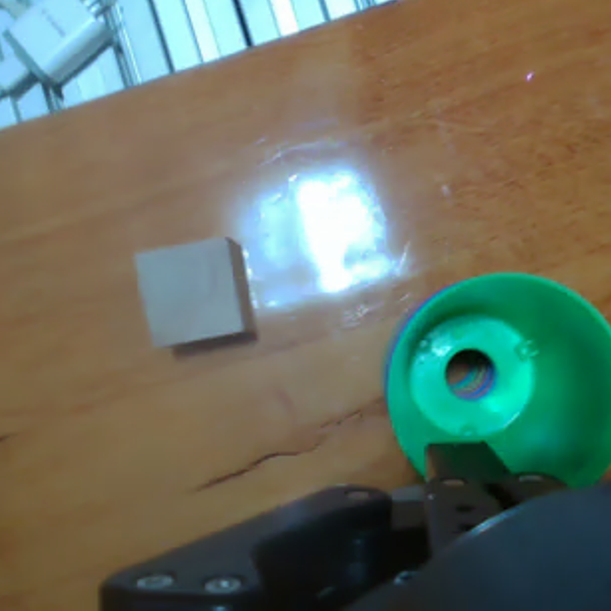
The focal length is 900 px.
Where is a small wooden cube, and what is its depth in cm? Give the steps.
Position in the image: (192, 275)
Opposite edges: (144, 301), (245, 283)
Apparent size = sqrt((245 - 144)^2 + (301 - 283)^2) = 103 px
Real size ≈ 5.1 cm
Depth = focal length * real size / apparent size = 900 * 5.1 / 103 = 44.6 cm
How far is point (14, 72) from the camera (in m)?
0.496
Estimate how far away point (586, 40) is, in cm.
48.8
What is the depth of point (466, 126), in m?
0.490
